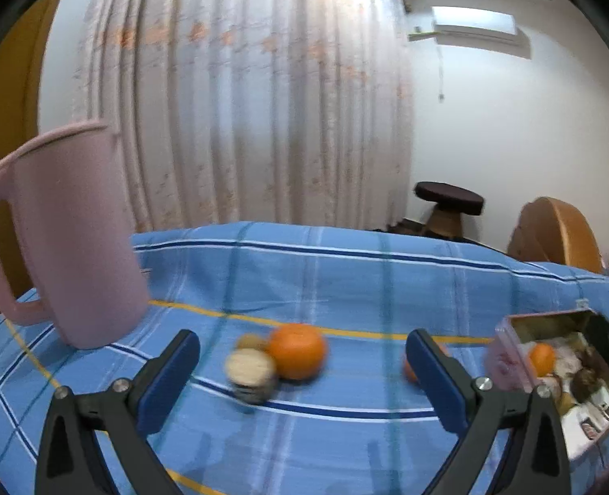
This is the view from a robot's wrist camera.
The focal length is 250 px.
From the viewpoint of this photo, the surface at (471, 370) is 16.7 centimeters away.
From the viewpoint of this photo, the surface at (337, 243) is 26.0 centimeters away.
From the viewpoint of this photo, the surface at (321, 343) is 17.7 centimeters away.
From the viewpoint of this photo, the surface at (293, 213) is 133.7 centimeters away.
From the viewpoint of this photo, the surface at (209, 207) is 89.9 centimeters away.
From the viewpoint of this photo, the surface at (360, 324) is 21.9 centimeters away.
